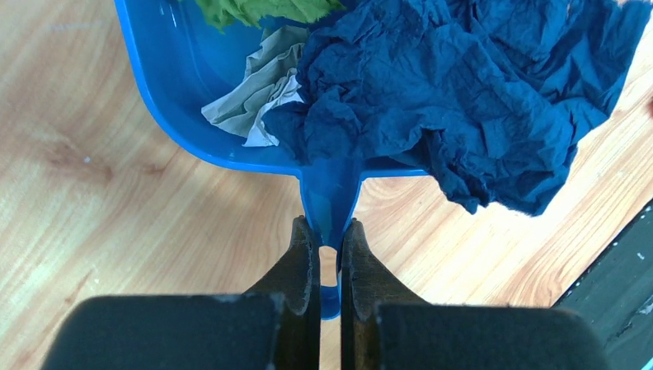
Out of the spot at [509, 77] and the spot at [572, 283], the one further from the camera is the spot at [572, 283].
The spot at [32, 54] appears at a camera distance of 14 cm.
The camera is separated from the spot at [206, 137] by 12 cm.
The vector from the spot at [430, 279] to the spot at [474, 198] has a length of 12 cm.
In camera coordinates, the spot at [430, 279] has a depth of 21 cm.
Between the spot at [440, 275] and the spot at [474, 198], the more distant from the lens is the spot at [440, 275].
The 3D distance between the spot at [509, 77] and the spot at [440, 275] comes to 15 cm.
